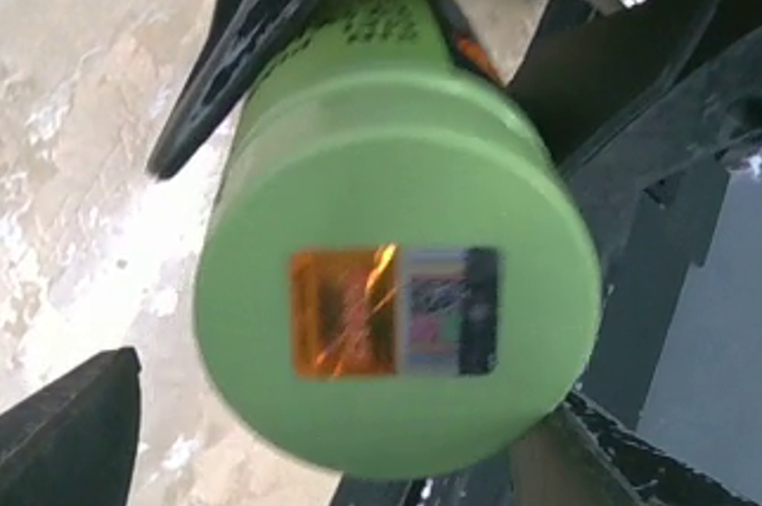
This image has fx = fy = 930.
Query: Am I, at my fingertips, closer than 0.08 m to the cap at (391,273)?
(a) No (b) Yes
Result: b
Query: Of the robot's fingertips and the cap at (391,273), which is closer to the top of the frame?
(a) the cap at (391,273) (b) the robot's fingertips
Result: a
